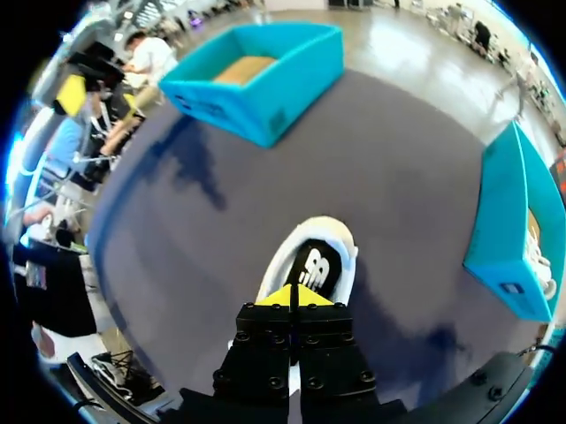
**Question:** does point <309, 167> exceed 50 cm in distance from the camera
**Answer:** no

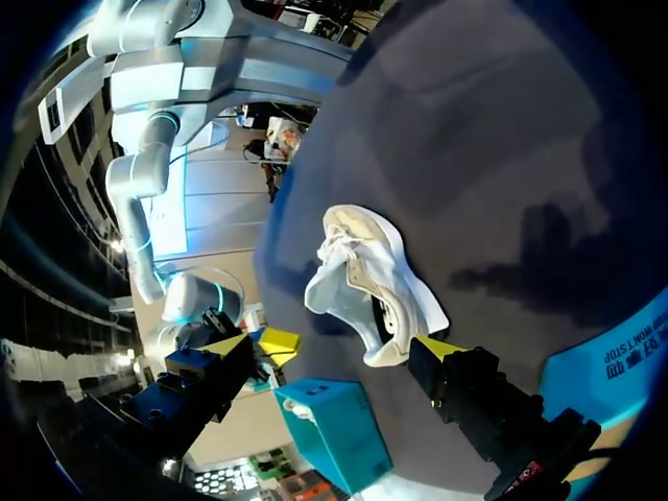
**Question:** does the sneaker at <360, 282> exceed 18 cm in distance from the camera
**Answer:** yes

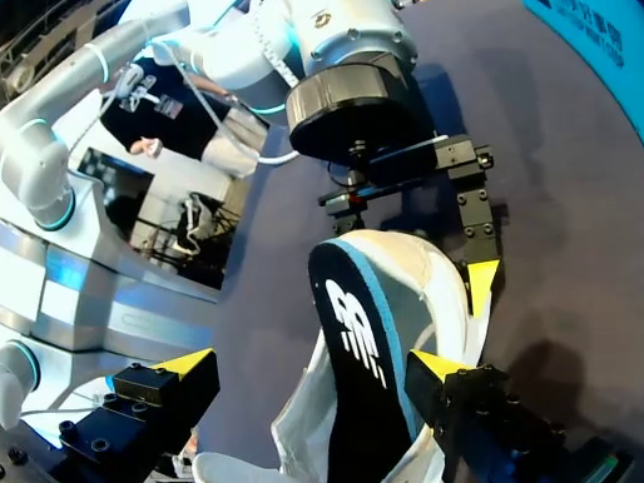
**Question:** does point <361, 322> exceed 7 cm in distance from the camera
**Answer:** yes

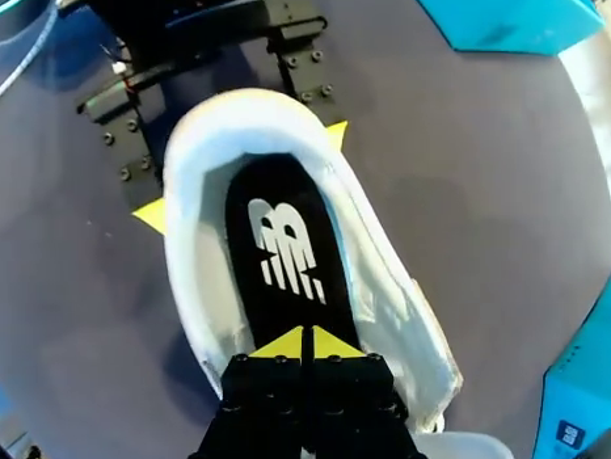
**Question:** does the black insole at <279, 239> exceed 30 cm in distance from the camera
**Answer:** no

